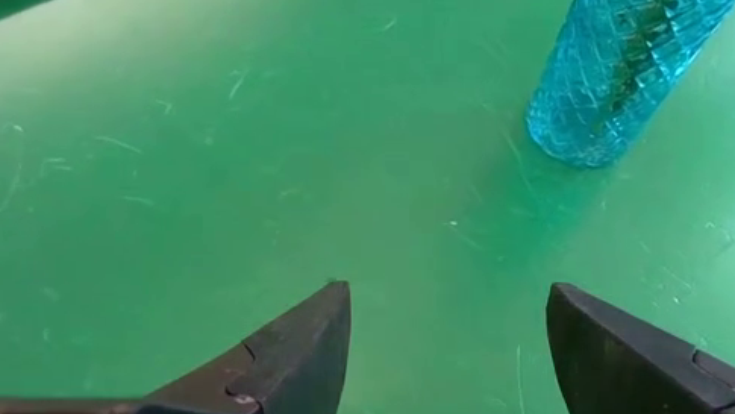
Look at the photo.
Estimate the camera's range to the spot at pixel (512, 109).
Its depth is about 26.1cm.
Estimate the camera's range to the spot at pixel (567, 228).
Its depth is about 22.5cm.
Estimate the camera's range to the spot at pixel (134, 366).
Its depth is about 19.1cm.
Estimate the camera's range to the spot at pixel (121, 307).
Its depth is about 20.3cm.
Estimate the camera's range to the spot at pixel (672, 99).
Its depth is about 26.8cm.
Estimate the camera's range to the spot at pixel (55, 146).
Its depth is about 24.1cm.
